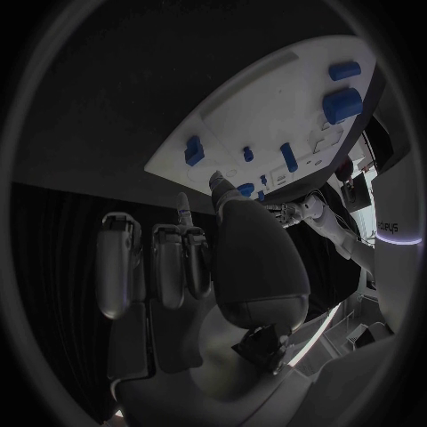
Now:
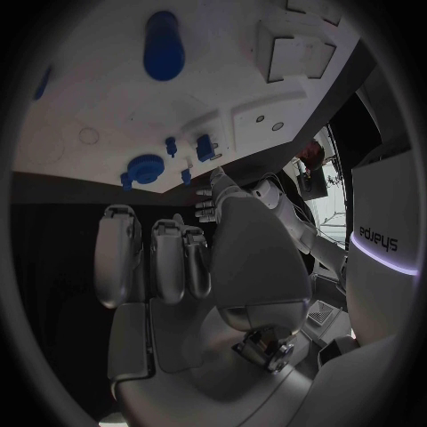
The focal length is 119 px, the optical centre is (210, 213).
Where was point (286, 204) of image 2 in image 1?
[329, 214]
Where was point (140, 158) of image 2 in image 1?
[245, 184]
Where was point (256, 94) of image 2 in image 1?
[306, 152]
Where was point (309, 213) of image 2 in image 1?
[353, 224]
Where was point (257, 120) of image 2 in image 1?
[306, 162]
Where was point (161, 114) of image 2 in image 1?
[266, 165]
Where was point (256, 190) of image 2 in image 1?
[305, 204]
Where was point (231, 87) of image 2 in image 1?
[296, 152]
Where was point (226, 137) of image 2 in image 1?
[289, 172]
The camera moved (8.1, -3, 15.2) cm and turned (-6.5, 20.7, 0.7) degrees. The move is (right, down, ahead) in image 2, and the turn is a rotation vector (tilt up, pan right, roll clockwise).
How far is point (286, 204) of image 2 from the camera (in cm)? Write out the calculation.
Same point in image 1: (329, 214)
Lens distortion: too large to triangulate
Depth ~ 40.3 cm
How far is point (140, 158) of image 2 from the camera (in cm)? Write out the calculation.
Same point in image 1: (245, 184)
Lens distortion: too large to triangulate
Depth ~ 15.0 cm
